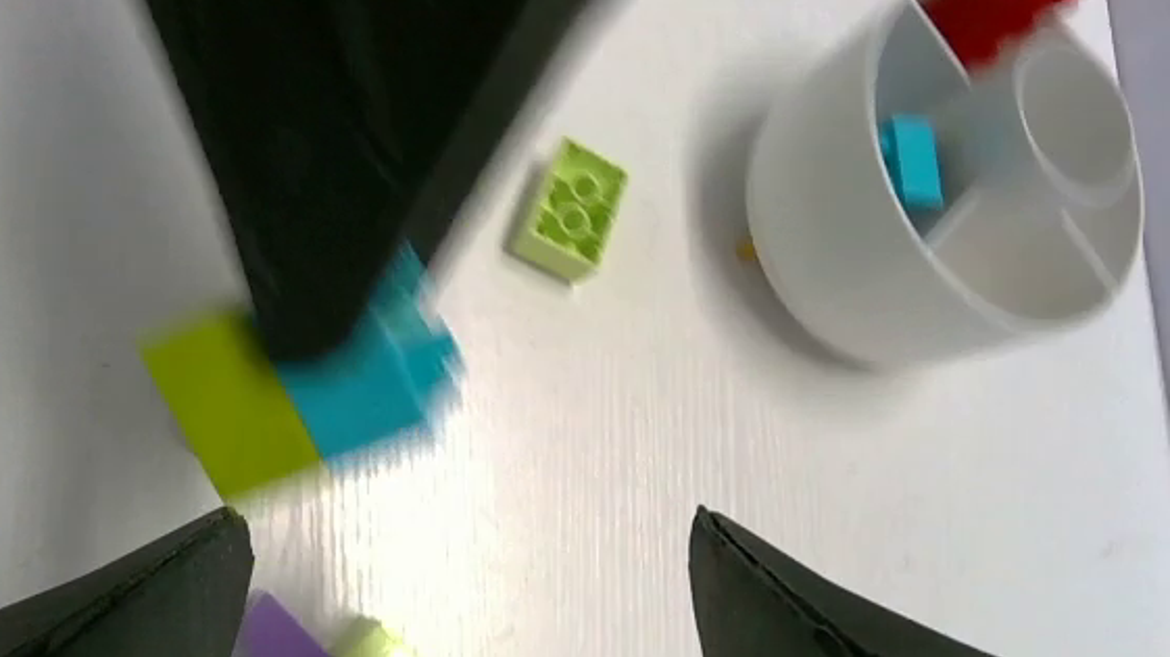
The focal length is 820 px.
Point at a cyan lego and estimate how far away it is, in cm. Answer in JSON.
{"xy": [908, 140], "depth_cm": 30.0}
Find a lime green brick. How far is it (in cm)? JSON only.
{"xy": [570, 217], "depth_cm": 33.0}
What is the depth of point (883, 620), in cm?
9.6
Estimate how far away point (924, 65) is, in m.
0.325
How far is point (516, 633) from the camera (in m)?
0.312
